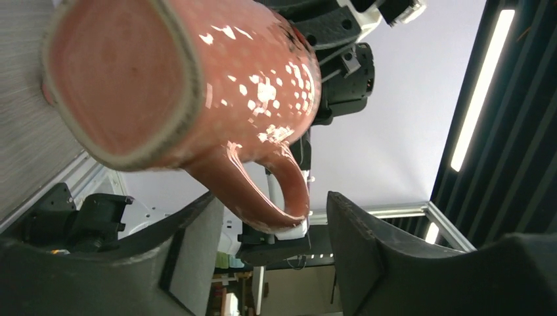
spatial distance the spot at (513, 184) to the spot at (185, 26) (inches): 92.6
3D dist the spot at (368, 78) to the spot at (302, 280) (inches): 165.8
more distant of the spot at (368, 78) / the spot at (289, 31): spot at (368, 78)
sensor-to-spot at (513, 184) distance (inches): 71.7
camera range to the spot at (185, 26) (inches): 2.5
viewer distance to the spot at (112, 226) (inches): 17.0
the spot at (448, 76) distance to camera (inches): 28.5
